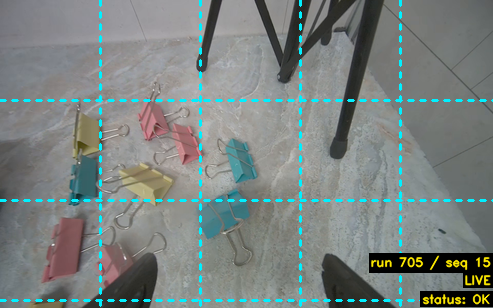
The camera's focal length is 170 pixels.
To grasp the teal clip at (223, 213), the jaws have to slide left.
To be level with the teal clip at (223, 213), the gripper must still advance 72 mm.
